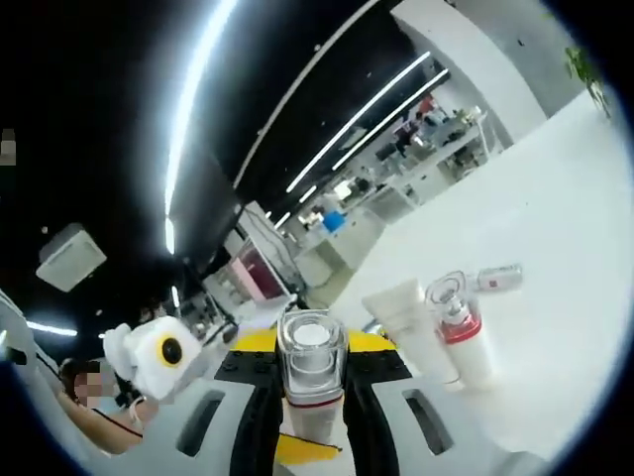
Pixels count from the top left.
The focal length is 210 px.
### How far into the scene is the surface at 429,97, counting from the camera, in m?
It's roughly 3.639 m from the lens.

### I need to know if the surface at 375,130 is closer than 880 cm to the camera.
Yes

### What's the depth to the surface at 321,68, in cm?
It's 237.0 cm away.

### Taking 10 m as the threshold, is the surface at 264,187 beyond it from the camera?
No

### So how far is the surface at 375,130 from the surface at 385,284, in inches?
About 195.8 in apart.

